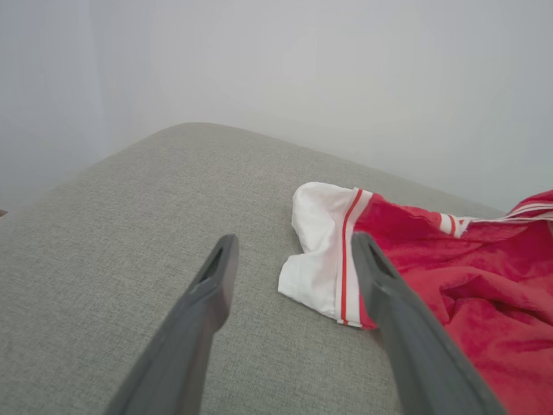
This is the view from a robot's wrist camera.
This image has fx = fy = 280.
How much farther the point at x=410, y=227 is than the point at x=329, y=308 from the camera: 0.036 m.
Ranking the garment seen at x=482, y=276 and the point at x=326, y=117 by depth, the farther comes out as the point at x=326, y=117.
Relative to the camera, the point at x=451, y=94 sits at a depth of 0.546 m.
In this image, the depth of the point at x=279, y=371 is roughly 0.190 m.
